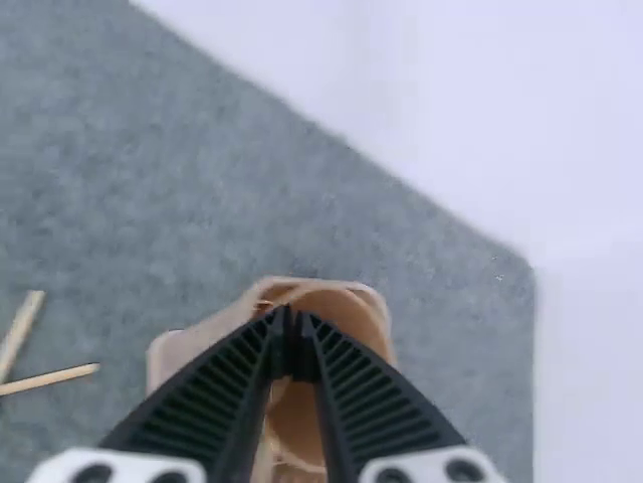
### how far away is pixel column 520, row 292 from the camera in this shot
around 56.2 cm

### How much distance separates the camera from pixel column 428, row 449?
around 8.2 cm

### What's the distance from my viewpoint to pixel column 368, row 409?
around 9.3 cm

